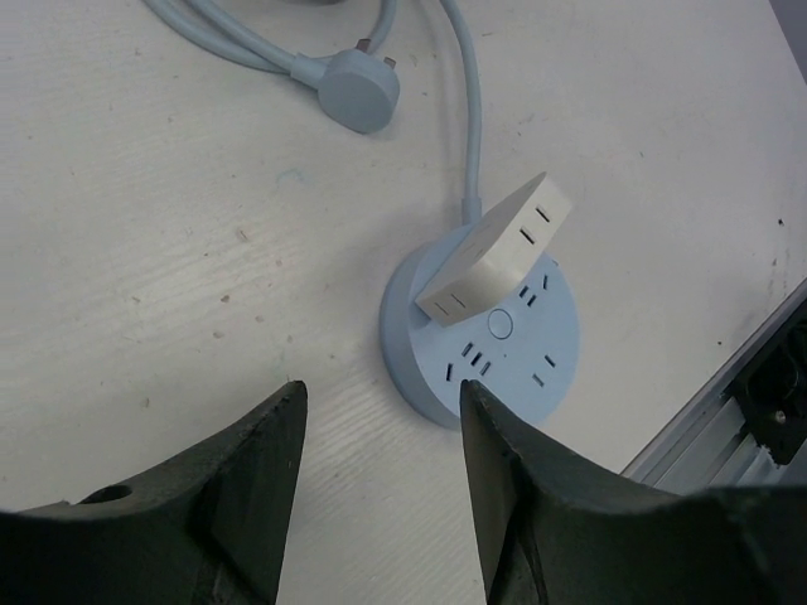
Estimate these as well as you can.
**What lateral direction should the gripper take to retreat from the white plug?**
left

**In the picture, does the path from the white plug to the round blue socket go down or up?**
down

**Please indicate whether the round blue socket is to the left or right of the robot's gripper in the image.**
right

